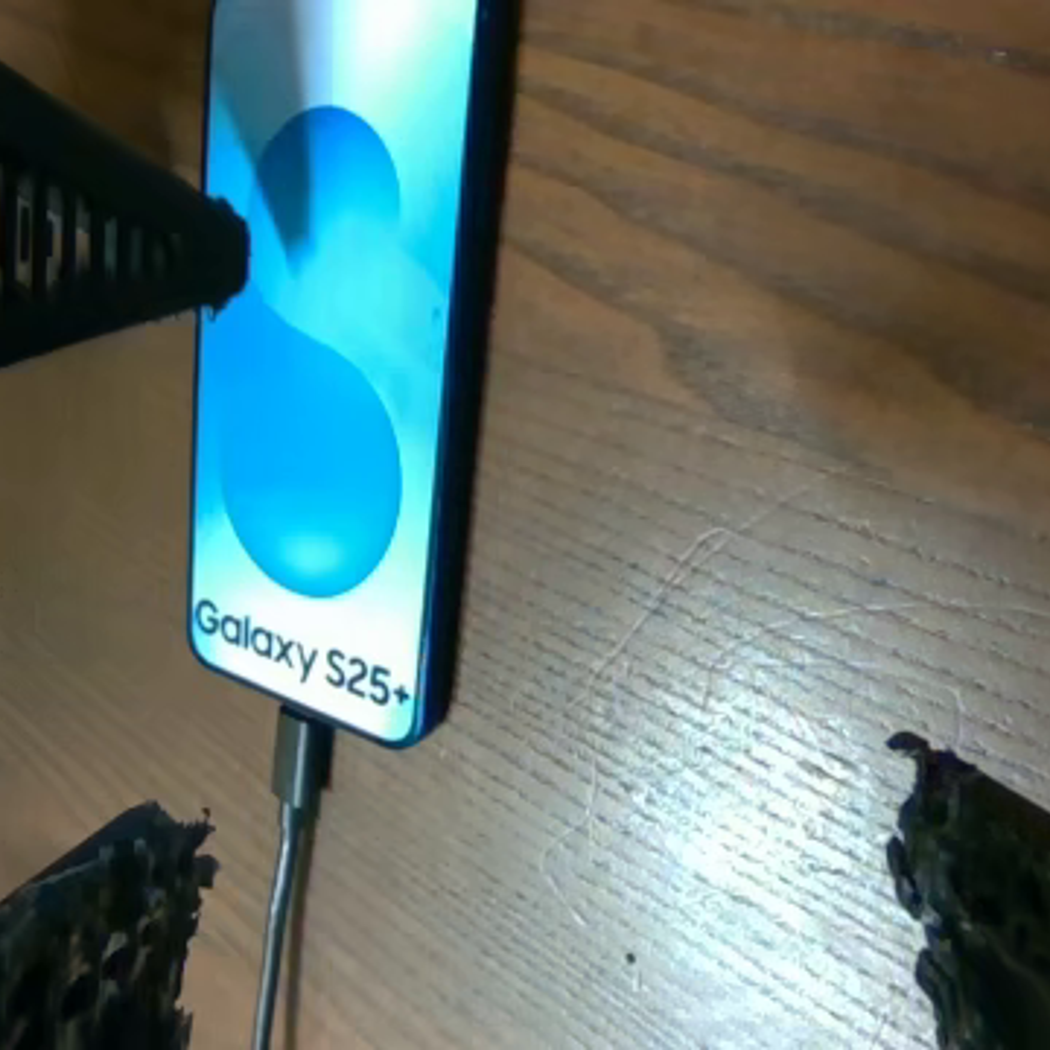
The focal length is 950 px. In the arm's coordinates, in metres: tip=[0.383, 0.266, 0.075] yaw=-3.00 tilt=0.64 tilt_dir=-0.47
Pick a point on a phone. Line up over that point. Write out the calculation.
Phone: at (360, 86)
Going straight down, the gripper lands at: (761, 687)
Offset right in the picture: about -0.078 m
Offset up in the picture: about 0.112 m
Picture right, in the arm's axes = (cos(yaw), sin(yaw)) = (cos(-3.00), sin(-3.00)) = (-0.990, -0.141)
Picture up, in the arm's axes = (-sin(yaw), cos(yaw)) = (0.141, -0.990)
Move = offset right * picture right + offset up * picture up = -0.078 * (-0.990, -0.141) + 0.112 * (0.141, -0.990) = (0.093, -0.100) m
New position = tip + move = (0.383, 0.266) + (0.093, -0.100) = (0.476, 0.166) m
Length of the move = sqrt(0.093^2 + (-0.100)^2) = 0.137 m
Lined up to begin with (within 0.02 m)? 0.137 >= 0.02, so no
